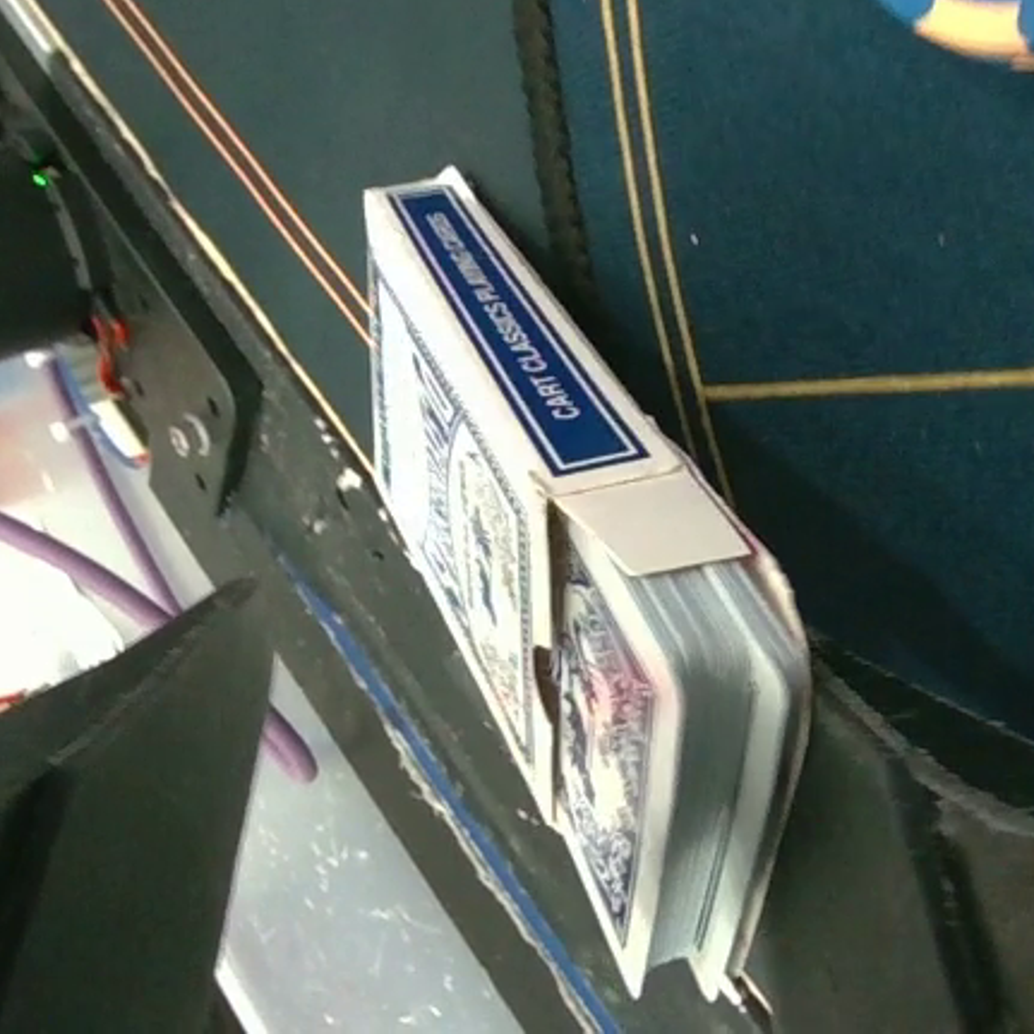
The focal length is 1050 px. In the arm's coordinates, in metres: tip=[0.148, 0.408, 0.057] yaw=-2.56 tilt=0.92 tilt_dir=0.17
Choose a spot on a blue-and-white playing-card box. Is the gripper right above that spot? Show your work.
Blue-and-white playing-card box: pixel (517, 440)
Where the gripper would land: (496, 646)
Offset right in the image: about 0.008 m
Offset up in the image: about 0.037 m
Image right, in the arm's axes = (cos(yaw), sin(yaw)) = (cos(-2.56), sin(-2.56)) = (-0.836, -0.549)
Image up, in the arm's axes = (-sin(yaw), cos(yaw)) = (0.549, -0.836)
Move = offset right * image right + offset up * image up = 0.008 * (-0.836, -0.549) + 0.037 * (0.549, -0.836) = (0.014, -0.035) m
Target = tip + move = (0.148, 0.408) + (0.014, -0.035) = (0.162, 0.373) m
Length of the move = sqrt(0.014^2 + (-0.035)^2) = 0.038 m
Lined up (within 0.02 m)? 0.038 >= 0.02, so no
